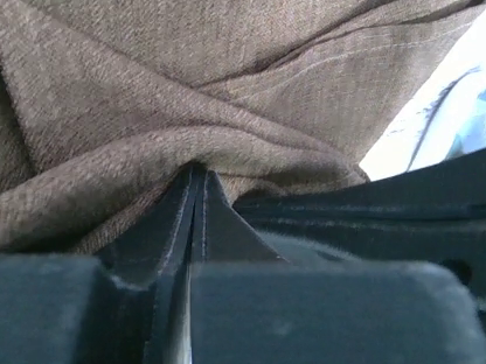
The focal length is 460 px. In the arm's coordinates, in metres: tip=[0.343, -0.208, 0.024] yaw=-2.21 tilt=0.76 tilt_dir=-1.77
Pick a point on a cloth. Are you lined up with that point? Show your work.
Cloth: pixel (81, 16)
Going straight down, the gripper lands at: (198, 179)
Gap right in the picture ≈ -0.029 m
Gap up in the picture ≈ 0.061 m
Picture right, in the arm's axes = (cos(yaw), sin(yaw)) = (cos(-2.21), sin(-2.21)) = (-0.597, -0.803)
Picture up, in the arm's axes = (-sin(yaw), cos(yaw)) = (0.803, -0.597)
Move = gap right × picture right + gap up × picture up = -0.029 × (-0.597, -0.803) + 0.061 × (0.803, -0.597) = (0.066, -0.013) m
Target = tip + move = (0.343, -0.208) + (0.066, -0.013) = (0.409, -0.221) m
Length of the move = √(0.066² + (-0.013)²) = 0.067 m
Lined up (within 0.02 m)? 0.067 ≥ 0.02, so no
